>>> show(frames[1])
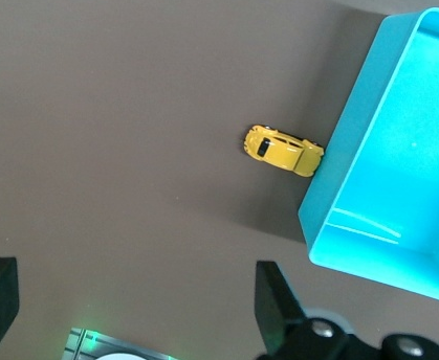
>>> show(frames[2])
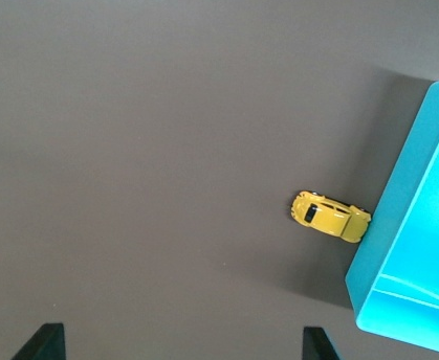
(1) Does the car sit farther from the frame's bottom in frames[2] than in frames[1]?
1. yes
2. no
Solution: 2
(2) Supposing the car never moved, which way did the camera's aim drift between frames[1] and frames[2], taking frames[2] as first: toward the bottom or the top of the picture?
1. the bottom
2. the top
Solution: 1
